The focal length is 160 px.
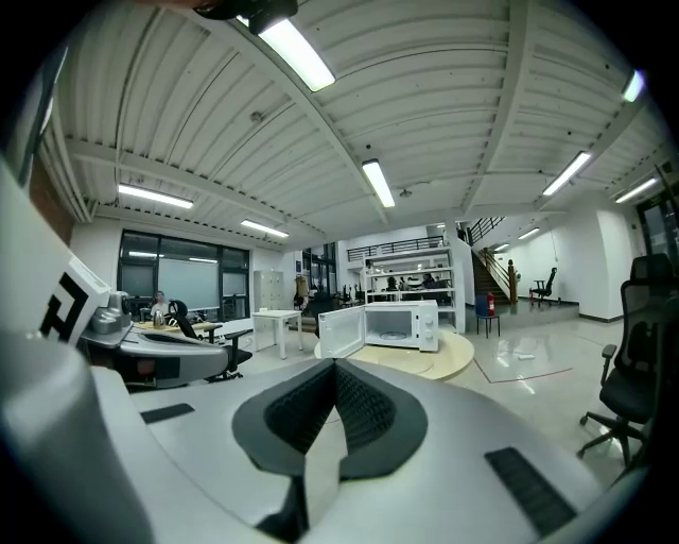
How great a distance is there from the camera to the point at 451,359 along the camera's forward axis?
24.69 inches

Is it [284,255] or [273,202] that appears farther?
[284,255]

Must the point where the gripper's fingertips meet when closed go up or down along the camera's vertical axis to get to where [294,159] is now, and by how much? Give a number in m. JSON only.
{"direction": "up", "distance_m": 1.744}

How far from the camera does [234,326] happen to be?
4.228m

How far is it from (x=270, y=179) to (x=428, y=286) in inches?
151.60

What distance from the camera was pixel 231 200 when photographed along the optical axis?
2360 mm

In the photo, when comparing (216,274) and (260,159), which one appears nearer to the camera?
(260,159)

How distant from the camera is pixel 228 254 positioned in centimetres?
440.1

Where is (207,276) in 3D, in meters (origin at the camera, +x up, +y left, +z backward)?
(0.114, 3.676, -3.875)

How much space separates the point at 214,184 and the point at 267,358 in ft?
10.289

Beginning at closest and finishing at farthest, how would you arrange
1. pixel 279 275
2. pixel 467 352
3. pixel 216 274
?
pixel 467 352 < pixel 216 274 < pixel 279 275

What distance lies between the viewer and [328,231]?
4768 mm

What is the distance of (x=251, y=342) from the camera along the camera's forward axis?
3.408 metres

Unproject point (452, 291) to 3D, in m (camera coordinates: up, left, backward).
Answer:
(-0.259, -2.749, -3.307)

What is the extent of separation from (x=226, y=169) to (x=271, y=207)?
131.8 centimetres

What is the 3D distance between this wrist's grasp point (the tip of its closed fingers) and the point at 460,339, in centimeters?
112.7

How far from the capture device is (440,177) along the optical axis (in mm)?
2193

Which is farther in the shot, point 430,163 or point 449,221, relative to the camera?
point 449,221

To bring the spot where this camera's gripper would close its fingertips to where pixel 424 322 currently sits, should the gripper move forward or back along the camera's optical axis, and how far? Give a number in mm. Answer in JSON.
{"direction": "forward", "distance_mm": 656}

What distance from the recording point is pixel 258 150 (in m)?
1.616

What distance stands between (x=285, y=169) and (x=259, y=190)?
751 millimetres

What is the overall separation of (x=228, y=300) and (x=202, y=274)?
1.082 meters

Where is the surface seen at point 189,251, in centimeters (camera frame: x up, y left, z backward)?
(81.5, 405.5, -349.1)

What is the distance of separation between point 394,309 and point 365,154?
7.061 feet

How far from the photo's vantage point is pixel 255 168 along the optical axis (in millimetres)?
1938

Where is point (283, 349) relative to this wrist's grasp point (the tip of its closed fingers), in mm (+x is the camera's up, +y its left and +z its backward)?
(-1125, 894, -2476)

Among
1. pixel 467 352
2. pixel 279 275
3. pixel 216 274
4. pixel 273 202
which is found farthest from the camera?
pixel 279 275
